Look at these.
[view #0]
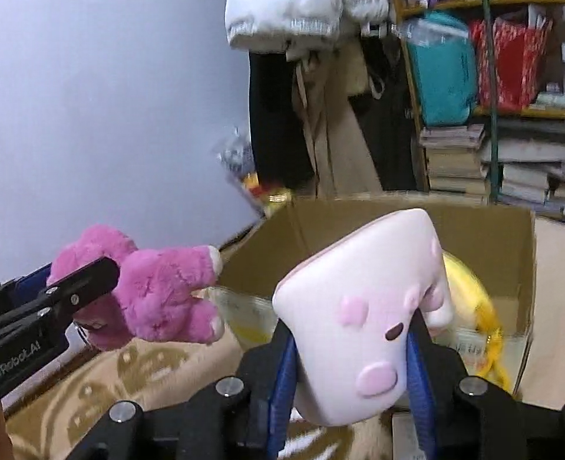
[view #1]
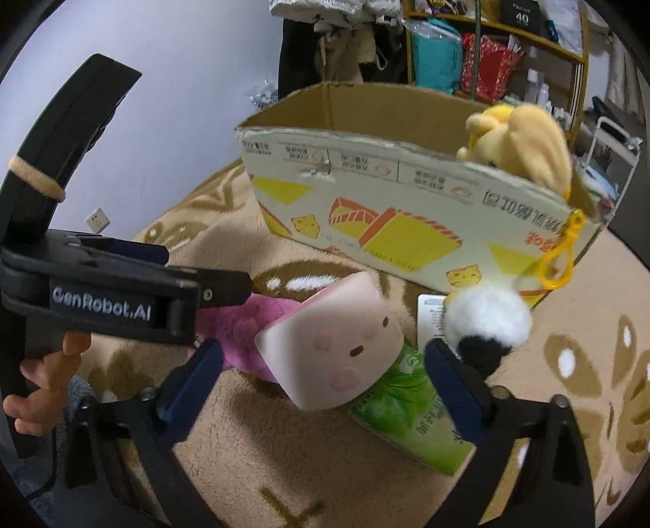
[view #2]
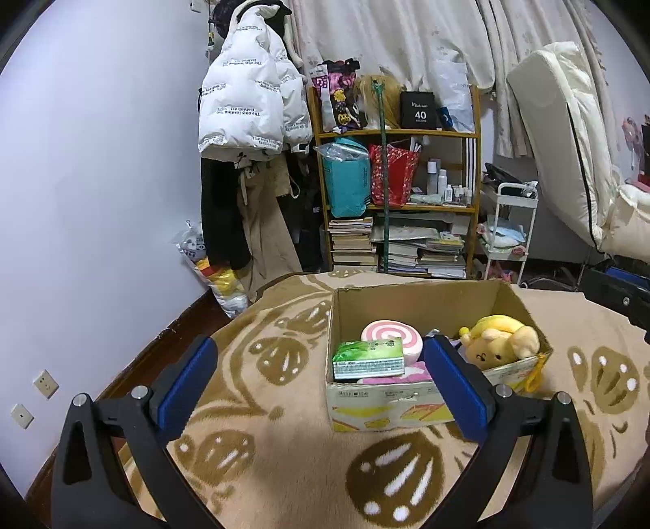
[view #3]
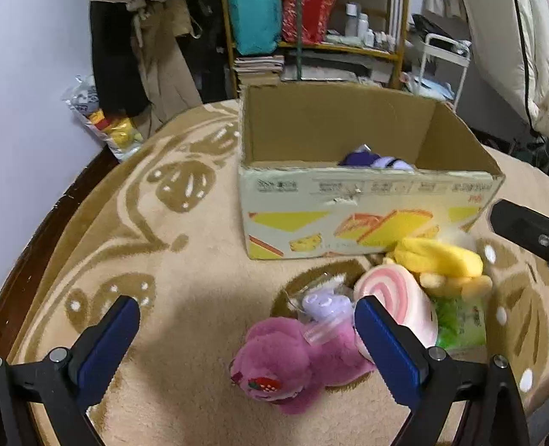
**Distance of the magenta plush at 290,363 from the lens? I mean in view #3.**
~15.3 cm

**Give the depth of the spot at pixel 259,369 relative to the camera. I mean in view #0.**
~9.0 cm

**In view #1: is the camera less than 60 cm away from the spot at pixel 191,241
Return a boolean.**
true

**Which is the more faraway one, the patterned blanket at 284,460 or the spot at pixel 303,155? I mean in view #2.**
the spot at pixel 303,155

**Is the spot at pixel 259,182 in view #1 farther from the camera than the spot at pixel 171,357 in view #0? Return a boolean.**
false

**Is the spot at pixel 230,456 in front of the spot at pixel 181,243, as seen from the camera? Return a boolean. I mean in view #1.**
true

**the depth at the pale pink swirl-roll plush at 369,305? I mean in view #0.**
~10.4 cm

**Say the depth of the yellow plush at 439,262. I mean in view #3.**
~16.3 cm

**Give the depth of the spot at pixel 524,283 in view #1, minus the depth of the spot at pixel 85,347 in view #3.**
6.5 cm

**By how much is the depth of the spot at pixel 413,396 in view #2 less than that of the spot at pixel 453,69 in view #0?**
65.5 cm

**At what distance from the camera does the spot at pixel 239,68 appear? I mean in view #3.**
~91.2 cm

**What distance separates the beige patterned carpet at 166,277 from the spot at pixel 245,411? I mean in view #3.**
~14.8 cm

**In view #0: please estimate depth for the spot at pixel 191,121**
~122.9 cm

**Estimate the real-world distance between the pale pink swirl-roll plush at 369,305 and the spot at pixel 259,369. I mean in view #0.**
~3.8 cm

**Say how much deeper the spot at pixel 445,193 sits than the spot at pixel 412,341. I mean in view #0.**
~101.0 cm

